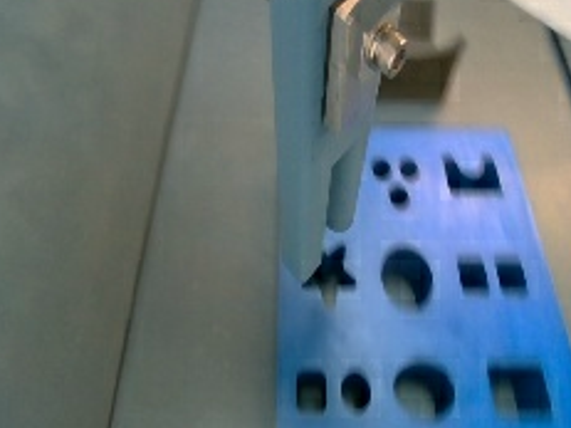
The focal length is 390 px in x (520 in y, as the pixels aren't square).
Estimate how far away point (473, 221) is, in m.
0.344
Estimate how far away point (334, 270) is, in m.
0.350
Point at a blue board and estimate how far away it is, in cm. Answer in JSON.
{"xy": [428, 337], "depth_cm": 30.0}
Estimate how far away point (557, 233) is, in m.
0.394
